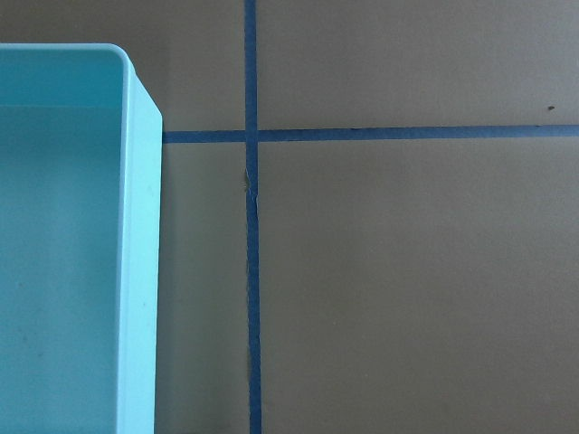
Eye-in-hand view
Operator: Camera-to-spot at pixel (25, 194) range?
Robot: ~0.354 meters
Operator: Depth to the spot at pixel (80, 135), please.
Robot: ~0.358 meters
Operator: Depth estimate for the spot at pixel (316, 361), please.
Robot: ~0.358 meters
